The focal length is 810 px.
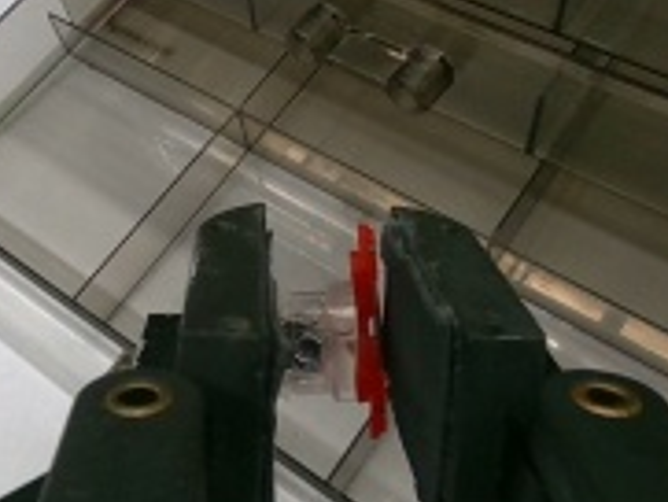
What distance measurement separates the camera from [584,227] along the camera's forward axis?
0.655 ft

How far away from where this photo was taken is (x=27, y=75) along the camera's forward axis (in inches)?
9.23

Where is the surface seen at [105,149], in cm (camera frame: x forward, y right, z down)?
(22.4, -6.6, -2.9)

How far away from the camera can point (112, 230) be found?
0.210 metres

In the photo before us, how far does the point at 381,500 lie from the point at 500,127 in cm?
8.2

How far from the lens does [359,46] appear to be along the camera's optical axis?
16.8cm

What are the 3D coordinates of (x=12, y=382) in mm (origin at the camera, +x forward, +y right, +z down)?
(192, -79, 32)

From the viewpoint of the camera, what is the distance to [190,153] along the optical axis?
221mm

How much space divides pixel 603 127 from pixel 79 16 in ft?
0.503

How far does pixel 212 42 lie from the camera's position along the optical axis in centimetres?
24.0

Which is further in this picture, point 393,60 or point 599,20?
point 393,60

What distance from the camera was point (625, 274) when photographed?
0.634ft

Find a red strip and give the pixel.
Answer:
(370,334)

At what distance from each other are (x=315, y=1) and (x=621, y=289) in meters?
0.096

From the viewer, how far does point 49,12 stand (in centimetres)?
22.6

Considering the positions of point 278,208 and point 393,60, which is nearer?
point 393,60

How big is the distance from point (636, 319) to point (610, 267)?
0.014m
